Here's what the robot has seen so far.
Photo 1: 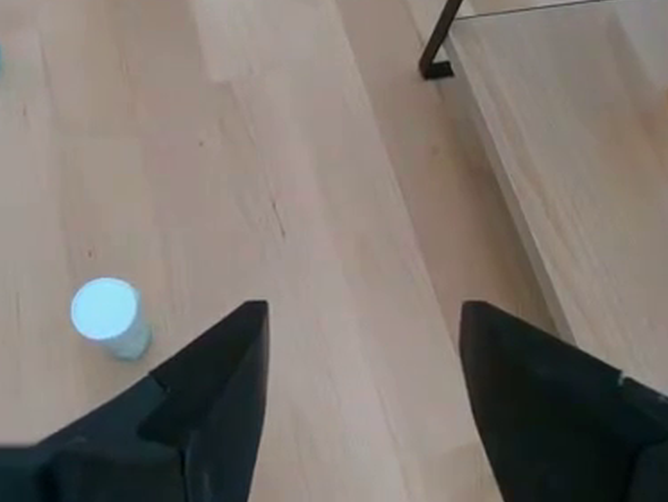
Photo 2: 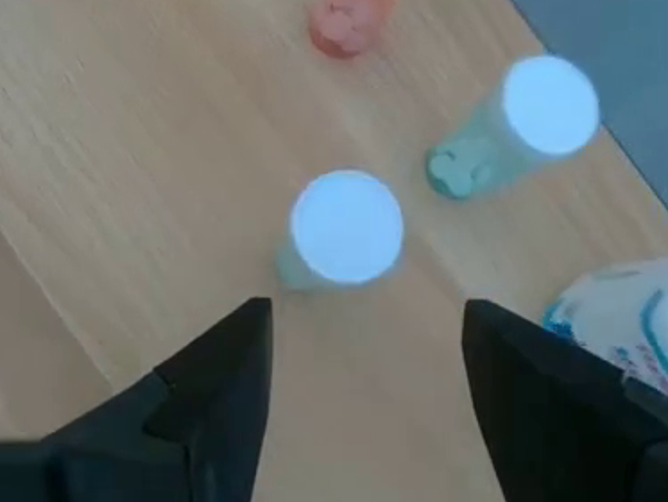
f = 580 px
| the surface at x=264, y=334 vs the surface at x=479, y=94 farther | The surface at x=479, y=94 |
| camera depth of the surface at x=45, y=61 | 185 mm |
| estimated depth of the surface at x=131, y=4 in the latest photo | 193 mm |
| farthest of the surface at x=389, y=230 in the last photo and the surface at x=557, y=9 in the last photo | The surface at x=557, y=9 in the last photo |
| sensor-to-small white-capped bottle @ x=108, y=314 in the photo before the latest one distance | 234 mm |
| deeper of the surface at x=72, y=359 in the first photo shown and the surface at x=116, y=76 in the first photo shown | The surface at x=116, y=76 in the first photo shown |
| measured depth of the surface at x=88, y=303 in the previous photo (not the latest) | 235 mm |
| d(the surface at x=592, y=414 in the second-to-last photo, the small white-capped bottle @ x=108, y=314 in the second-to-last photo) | 206 mm |
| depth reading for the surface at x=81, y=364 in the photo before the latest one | 284 mm |
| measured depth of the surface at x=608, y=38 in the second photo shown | 1260 mm |
